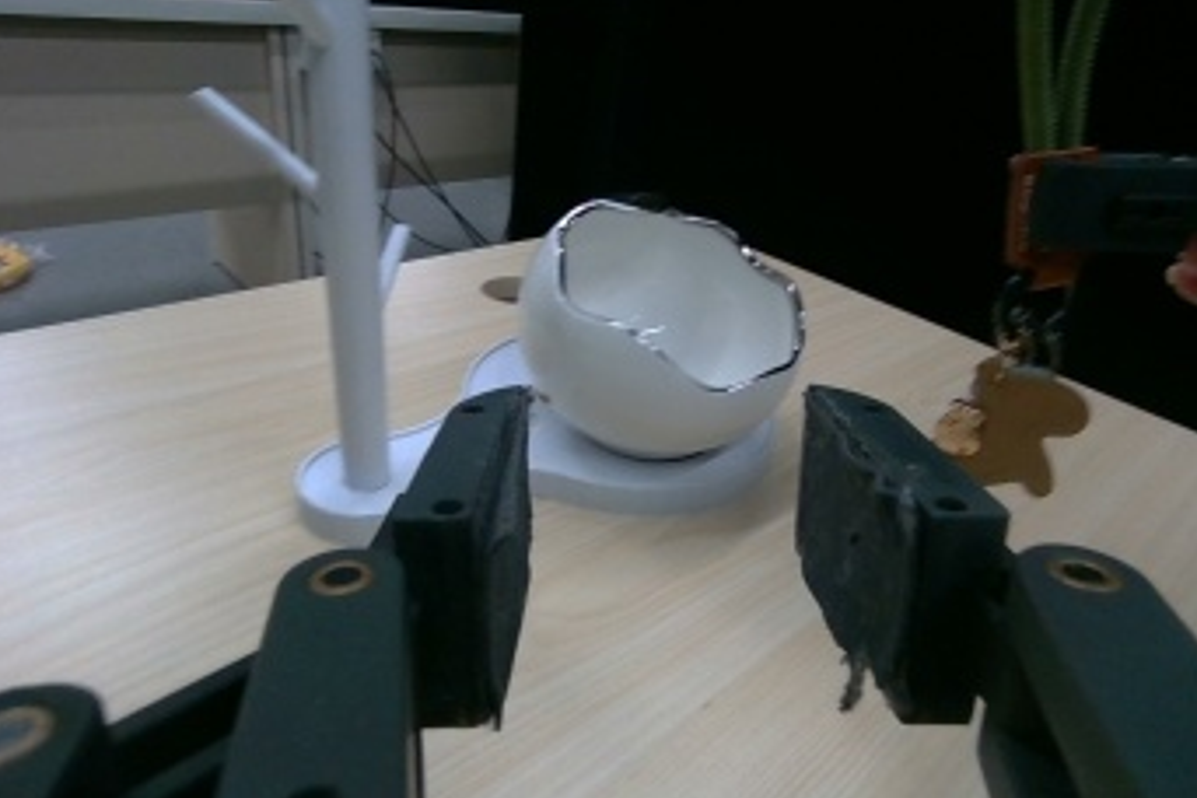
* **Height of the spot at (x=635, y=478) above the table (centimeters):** 1.6
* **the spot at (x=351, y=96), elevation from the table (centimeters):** 17.3
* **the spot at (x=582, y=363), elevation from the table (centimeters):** 7.3
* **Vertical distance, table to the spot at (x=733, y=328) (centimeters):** 6.0
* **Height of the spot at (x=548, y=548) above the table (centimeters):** 0.0
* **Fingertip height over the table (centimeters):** 16.1
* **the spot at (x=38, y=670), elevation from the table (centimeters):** 0.0
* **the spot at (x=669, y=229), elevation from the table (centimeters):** 10.3
